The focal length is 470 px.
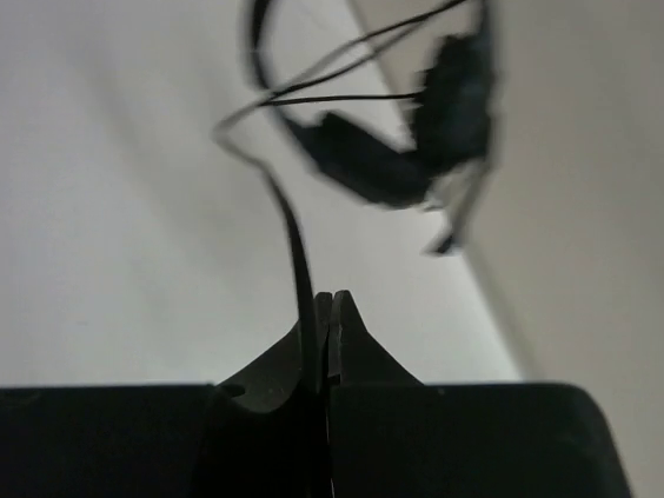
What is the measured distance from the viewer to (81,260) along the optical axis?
462 millimetres

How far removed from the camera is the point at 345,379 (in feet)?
0.262

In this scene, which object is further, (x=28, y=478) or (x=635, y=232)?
(x=635, y=232)

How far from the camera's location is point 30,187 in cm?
46.1

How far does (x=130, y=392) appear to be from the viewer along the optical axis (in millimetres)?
35

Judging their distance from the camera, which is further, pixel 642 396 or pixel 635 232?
pixel 642 396

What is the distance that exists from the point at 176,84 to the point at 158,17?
95 millimetres

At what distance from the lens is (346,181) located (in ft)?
1.015

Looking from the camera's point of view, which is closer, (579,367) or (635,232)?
(635,232)

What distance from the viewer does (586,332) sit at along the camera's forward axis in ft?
1.861

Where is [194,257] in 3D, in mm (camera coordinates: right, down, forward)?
(-148, 9, 510)

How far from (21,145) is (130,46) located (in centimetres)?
17.2

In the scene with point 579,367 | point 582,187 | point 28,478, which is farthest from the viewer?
point 579,367

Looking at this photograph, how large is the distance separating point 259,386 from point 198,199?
0.481m

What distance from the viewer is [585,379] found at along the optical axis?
0.590 m

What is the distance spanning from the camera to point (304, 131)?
312 mm

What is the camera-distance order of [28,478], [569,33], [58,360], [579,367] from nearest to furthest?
[28,478] → [58,360] → [569,33] → [579,367]

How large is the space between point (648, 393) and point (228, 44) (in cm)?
67.3

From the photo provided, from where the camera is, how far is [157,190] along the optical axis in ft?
1.685

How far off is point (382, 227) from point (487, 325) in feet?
0.690

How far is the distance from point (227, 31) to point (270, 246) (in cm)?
30.0

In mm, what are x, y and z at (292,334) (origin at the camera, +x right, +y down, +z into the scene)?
(-9, 19, 106)

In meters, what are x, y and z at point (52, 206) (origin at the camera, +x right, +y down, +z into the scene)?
(-0.275, -0.042, 0.465)
